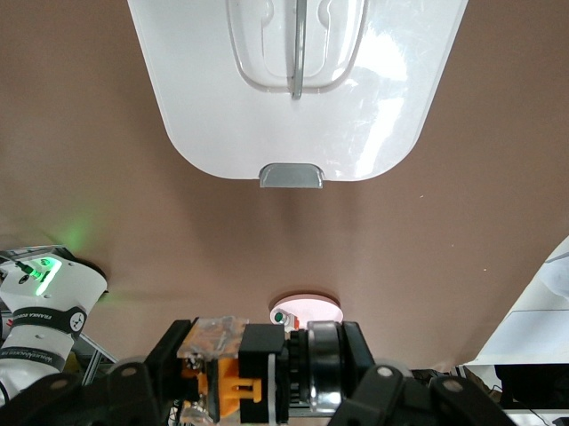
Query: Find the real distance, not the image one, between the orange switch located at column 232, row 379 and the spot at pixel column 66, row 317. Answer in mm.
Result: My estimate is 712 millimeters.
Query: I need to know which of the orange switch located at column 232, row 379 and the spot at pixel column 96, row 243 is farther from the camera.
Result: Probably the spot at pixel column 96, row 243.
Query: How far is the spot at pixel column 452, row 391 from the spot at pixel column 411, row 380 in mm?
Result: I'd say 17 millimeters.
Query: Guess how far the spot at pixel column 411, row 380 is from the lens. Answer in mm.
Result: About 114 millimeters.
